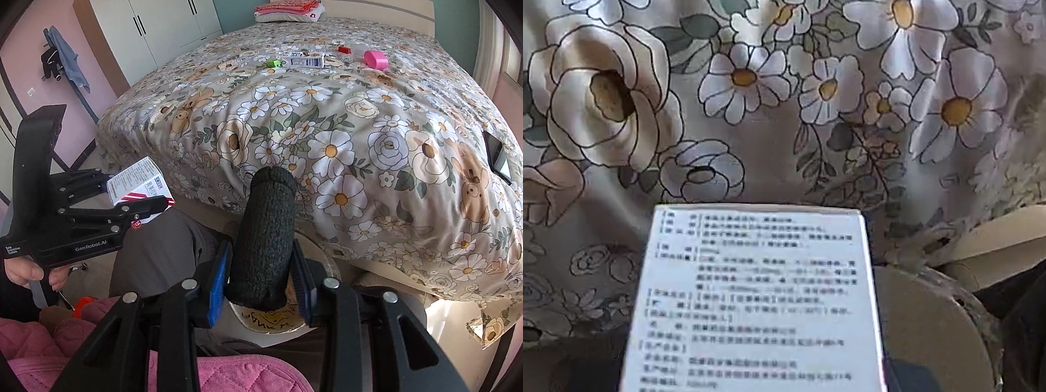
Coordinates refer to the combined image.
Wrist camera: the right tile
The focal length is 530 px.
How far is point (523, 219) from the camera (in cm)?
29.3
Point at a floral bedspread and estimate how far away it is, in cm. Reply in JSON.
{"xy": [612, 33], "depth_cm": 27.7}
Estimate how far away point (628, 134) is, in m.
0.286
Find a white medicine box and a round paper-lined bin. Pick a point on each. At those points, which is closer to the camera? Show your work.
White medicine box: pixel (750, 343), depth ≈ 8.4 cm
Round paper-lined bin: pixel (958, 360), depth ≈ 45.1 cm
Depths: 8.4 < 45.1
Closer: white medicine box
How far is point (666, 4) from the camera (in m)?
0.287
